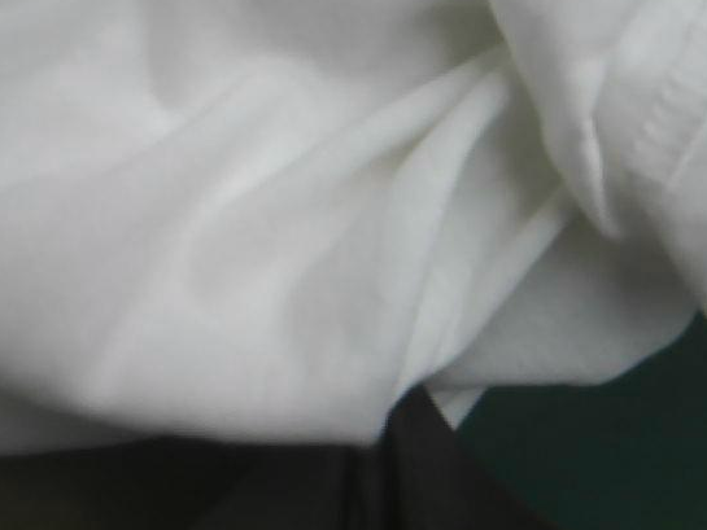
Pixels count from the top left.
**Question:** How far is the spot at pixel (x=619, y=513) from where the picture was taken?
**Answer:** Roughly 13.4 cm

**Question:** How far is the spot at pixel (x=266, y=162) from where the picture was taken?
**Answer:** Roughly 12.1 cm

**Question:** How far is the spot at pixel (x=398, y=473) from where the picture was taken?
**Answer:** Roughly 8.3 cm

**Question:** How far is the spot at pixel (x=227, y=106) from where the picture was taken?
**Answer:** Roughly 12.3 cm

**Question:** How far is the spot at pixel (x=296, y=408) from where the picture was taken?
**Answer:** Roughly 10.3 cm

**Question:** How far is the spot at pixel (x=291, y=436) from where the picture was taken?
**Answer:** Roughly 9.9 cm

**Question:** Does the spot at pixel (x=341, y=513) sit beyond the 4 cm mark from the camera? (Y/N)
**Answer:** Y

